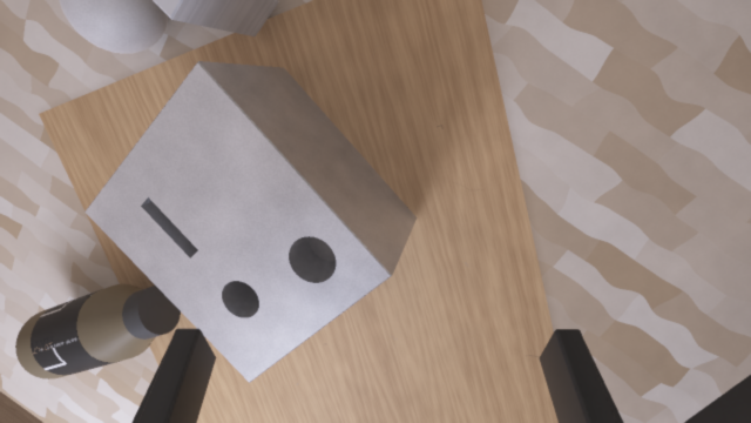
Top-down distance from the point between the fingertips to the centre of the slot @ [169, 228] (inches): 3.8
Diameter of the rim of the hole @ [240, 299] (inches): 0.7
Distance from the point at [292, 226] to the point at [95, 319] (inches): 6.5
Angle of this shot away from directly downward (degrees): 22
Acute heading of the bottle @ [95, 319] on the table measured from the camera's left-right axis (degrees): 23
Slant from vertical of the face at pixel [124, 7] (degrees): 39
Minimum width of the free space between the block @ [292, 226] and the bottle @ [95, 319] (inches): 2.3
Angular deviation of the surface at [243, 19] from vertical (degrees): 0
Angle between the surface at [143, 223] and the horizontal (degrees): 0
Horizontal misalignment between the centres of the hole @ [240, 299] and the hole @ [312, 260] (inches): 1.6
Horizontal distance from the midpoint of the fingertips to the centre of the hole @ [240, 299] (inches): 2.6
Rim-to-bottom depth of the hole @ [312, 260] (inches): 0.8
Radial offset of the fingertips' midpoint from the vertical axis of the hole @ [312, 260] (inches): 1.4
